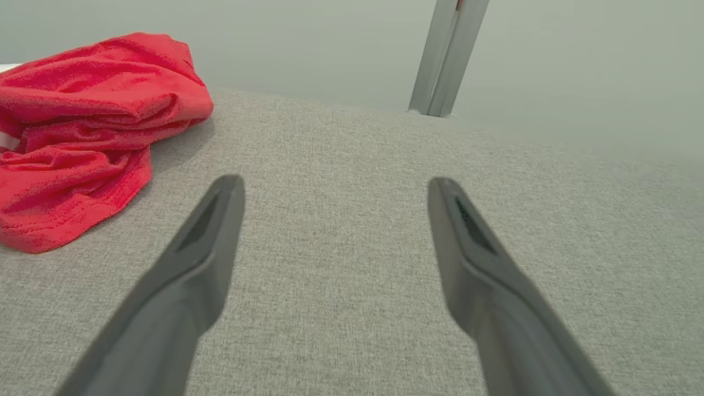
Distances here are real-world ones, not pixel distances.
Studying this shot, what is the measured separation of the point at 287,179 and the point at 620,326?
0.216 metres

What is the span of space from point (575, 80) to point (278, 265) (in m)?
0.687

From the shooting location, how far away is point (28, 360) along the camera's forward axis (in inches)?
7.53

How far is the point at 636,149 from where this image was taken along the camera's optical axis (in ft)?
1.616

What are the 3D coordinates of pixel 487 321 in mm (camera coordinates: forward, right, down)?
(77, 21, 20)

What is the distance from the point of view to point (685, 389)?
0.244 metres

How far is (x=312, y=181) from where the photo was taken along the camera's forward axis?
323 mm

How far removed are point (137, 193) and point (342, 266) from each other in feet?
0.431

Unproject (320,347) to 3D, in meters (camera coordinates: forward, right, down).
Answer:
(0.223, -0.015, 0.070)

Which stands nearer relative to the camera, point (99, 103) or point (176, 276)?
point (176, 276)

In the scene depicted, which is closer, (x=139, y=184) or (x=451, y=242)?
(x=451, y=242)

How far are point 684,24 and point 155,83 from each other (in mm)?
780

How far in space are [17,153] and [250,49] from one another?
1.661 feet

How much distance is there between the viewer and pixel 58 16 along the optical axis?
66.3 centimetres

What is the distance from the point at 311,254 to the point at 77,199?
0.137m

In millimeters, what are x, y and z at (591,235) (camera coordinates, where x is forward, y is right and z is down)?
(331, 165, 25)

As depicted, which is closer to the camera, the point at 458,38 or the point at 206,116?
the point at 206,116

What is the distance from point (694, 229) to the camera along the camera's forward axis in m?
0.368

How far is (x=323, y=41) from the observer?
0.707 m

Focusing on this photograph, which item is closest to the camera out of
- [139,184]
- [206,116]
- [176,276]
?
[176,276]

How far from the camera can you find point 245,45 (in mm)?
704

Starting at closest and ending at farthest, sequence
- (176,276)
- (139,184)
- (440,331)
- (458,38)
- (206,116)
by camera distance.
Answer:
1. (176,276)
2. (440,331)
3. (139,184)
4. (206,116)
5. (458,38)

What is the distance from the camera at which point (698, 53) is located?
744 millimetres
